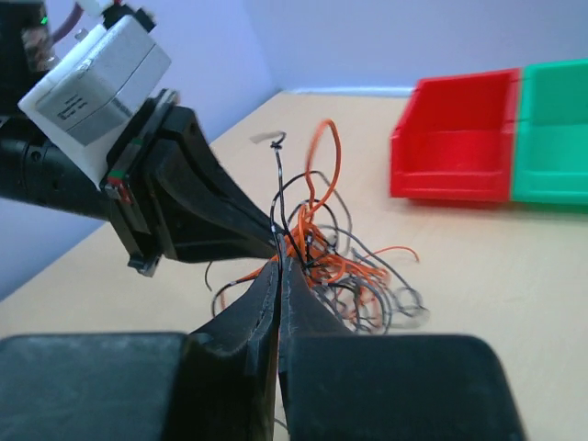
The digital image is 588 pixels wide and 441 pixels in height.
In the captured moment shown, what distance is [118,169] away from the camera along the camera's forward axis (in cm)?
17.8

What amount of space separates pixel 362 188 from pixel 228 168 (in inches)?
10.71

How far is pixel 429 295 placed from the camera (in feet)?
1.085

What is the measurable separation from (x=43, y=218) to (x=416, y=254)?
617mm

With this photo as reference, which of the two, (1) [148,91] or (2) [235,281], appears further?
(2) [235,281]

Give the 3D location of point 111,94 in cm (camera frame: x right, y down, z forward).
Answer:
(-6.9, -4.8, 13.4)

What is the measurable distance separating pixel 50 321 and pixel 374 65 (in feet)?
2.176

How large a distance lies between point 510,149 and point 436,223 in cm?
10.1

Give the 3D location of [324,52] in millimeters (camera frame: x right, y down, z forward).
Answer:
(58, -341, 724)

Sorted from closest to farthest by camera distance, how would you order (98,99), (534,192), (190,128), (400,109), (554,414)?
(98,99), (190,128), (554,414), (534,192), (400,109)

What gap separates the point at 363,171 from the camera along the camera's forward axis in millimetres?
506

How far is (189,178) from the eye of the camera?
0.206 m

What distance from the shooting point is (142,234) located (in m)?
0.222

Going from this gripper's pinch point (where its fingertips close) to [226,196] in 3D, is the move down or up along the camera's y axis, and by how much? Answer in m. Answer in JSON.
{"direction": "up", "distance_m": 0.036}

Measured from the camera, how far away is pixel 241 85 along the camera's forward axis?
837 millimetres

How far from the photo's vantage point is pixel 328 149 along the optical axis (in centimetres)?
58.0

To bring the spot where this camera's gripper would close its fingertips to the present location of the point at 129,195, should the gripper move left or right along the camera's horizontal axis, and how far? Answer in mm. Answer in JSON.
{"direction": "left", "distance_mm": 79}

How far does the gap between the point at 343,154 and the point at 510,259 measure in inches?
11.46

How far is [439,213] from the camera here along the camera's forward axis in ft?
1.313

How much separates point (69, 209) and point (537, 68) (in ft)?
1.581

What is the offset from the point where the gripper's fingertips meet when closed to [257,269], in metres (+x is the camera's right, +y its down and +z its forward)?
(-0.040, 0.036, 0.280)

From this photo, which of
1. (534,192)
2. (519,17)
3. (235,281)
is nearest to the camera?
(534,192)

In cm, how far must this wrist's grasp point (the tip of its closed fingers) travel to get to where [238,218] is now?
9.4

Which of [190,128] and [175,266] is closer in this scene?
[190,128]

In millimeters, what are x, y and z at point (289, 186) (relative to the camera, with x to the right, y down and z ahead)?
(-9, -53, 537)

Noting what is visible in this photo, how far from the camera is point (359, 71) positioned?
0.698m

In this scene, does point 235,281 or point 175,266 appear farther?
point 175,266
